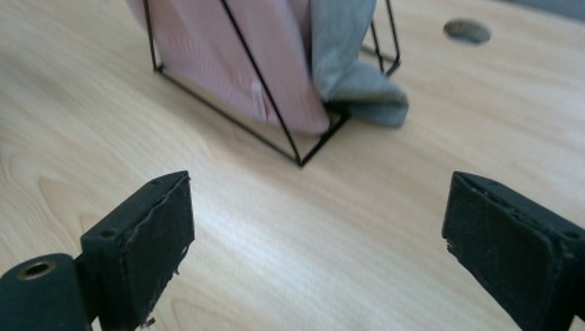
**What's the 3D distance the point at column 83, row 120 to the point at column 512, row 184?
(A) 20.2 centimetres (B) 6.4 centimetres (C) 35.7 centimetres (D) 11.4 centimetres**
(C) 35.7 centimetres

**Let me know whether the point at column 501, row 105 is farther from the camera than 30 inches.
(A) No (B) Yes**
(A) No

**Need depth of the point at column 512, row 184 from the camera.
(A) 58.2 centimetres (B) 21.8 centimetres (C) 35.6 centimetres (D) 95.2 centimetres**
(B) 21.8 centimetres

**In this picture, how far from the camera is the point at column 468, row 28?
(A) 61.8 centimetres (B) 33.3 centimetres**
(B) 33.3 centimetres

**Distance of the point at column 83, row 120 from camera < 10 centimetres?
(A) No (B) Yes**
(A) No

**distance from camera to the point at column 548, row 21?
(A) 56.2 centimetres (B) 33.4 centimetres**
(B) 33.4 centimetres

